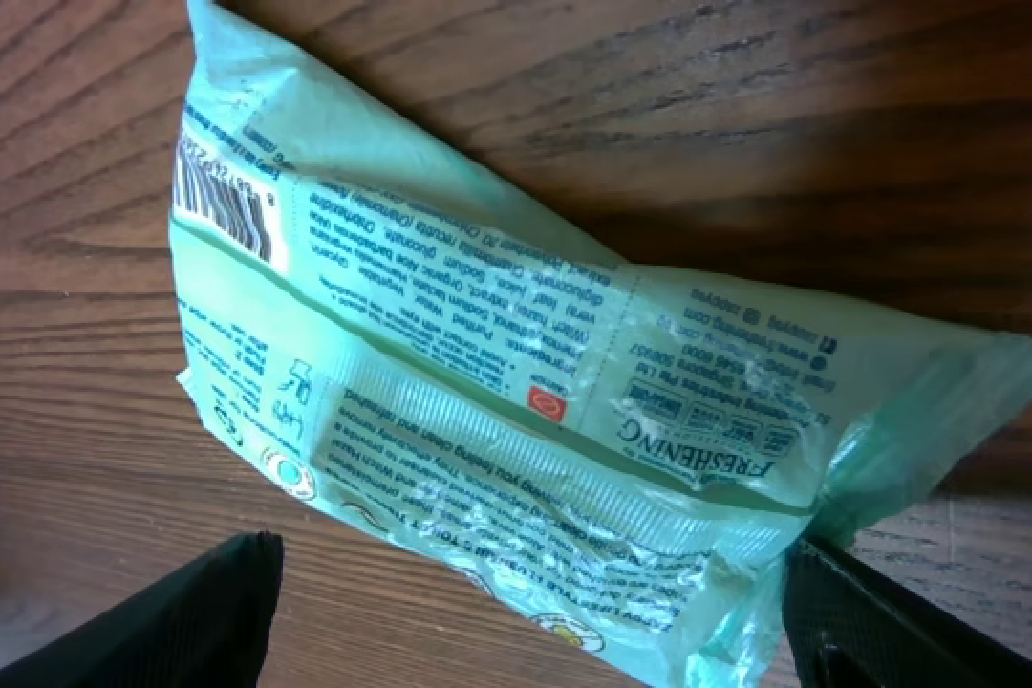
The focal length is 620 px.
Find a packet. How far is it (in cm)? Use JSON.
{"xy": [534, 421], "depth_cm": 8.6}
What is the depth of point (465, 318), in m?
0.086
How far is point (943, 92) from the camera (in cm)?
7.1
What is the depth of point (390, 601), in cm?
16.7
